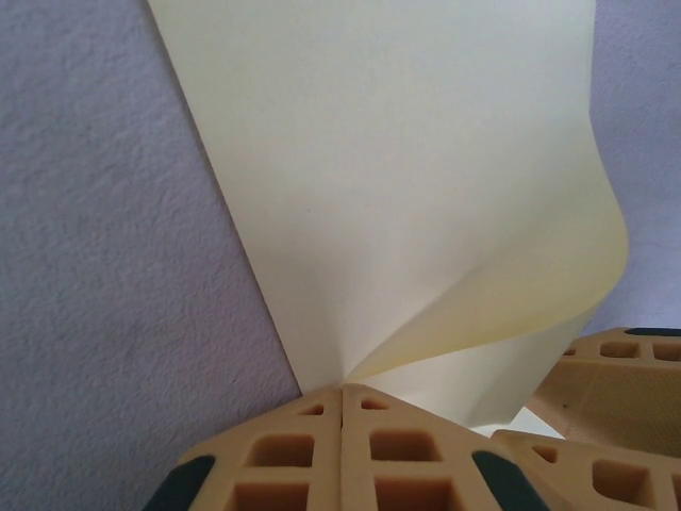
How deep is the paper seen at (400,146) relative to the fingertips, in the gripper's pointing direction, in centimeters?
Answer:
Approx. 1.2 centimeters.
How far left/right must the TCP travel to sit in line with the paper, in centimeters?
Answer:
1.2 centimeters to the right.
Determine, in the wrist camera frame, whether the TCP must shift up or down to point straight at the paper.
Answer:
Up.
